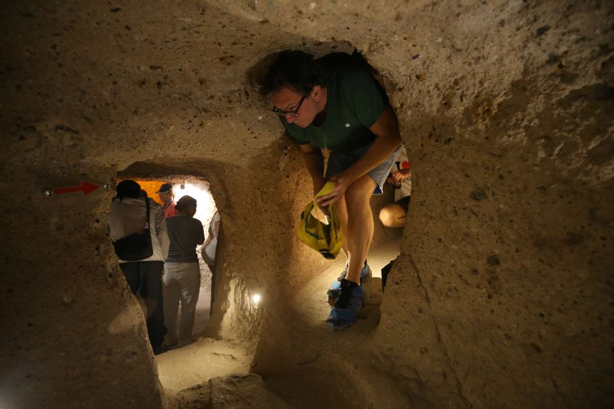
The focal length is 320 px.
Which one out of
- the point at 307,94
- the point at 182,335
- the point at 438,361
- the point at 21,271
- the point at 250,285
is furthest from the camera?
the point at 182,335

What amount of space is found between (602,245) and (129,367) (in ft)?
5.57

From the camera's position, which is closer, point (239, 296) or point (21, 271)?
point (21, 271)

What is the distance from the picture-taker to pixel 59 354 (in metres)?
1.15

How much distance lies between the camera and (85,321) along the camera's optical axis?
1.21 metres

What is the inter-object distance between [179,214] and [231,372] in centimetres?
237

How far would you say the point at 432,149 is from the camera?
122 cm

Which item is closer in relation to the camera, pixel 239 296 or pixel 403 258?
pixel 403 258

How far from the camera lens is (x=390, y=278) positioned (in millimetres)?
1431

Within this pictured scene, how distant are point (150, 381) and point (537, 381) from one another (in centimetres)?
147

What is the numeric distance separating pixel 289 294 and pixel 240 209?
747 mm

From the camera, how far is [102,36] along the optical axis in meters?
1.08

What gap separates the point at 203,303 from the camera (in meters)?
6.12

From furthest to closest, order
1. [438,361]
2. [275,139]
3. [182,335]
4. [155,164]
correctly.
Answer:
1. [182,335]
2. [155,164]
3. [275,139]
4. [438,361]

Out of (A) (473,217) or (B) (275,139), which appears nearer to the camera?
(A) (473,217)

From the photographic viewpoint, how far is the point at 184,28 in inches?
44.0

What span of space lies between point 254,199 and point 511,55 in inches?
64.0

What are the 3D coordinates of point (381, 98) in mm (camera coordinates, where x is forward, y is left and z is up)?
(1551, -363, 515)

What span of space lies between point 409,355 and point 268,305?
99cm

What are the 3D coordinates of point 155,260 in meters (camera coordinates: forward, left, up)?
(3.06, 1.45, -0.54)

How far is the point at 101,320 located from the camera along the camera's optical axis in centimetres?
125

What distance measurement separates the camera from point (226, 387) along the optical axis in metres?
1.75

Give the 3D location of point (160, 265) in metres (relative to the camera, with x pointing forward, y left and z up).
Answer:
(3.12, 1.44, -0.60)
